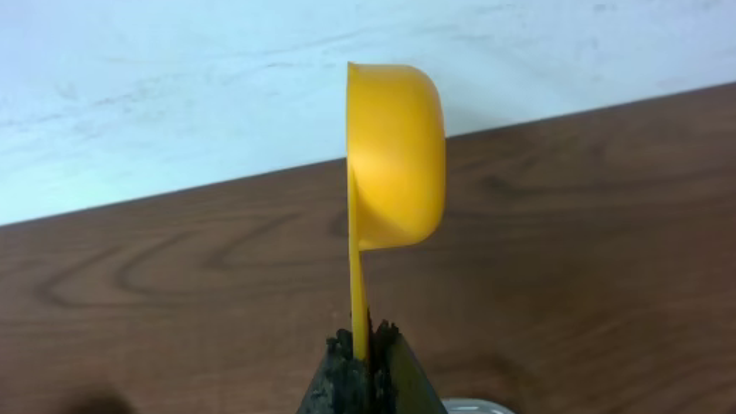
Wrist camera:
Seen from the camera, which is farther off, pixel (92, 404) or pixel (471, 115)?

Pixel (471, 115), I'd say.

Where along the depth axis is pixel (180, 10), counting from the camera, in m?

About 0.375 metres.

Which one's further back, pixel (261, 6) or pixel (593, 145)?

Pixel (593, 145) is more distant.

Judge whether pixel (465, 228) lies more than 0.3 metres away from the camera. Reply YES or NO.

YES

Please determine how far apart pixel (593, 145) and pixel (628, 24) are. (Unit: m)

That's roughly 0.122 metres.

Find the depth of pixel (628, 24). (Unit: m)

0.452 metres, roughly.

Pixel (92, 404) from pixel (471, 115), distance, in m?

I'd say 0.477 metres.

